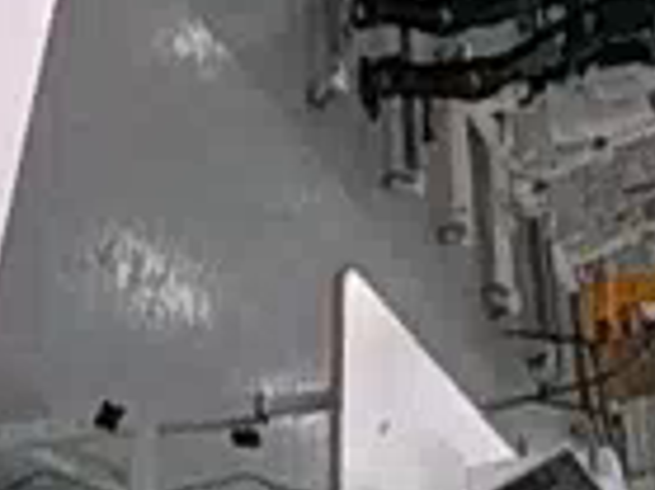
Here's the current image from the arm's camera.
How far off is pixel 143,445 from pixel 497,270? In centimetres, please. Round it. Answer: Straight line: 352cm.
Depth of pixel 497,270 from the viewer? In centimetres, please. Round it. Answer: Looks like 469cm.
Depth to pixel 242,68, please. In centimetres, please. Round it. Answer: Maybe 272cm.
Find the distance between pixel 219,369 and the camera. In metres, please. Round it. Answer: Depth: 2.36m.
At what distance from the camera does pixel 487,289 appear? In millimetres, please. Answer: 4618mm or so.
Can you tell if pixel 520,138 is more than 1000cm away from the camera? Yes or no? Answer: no
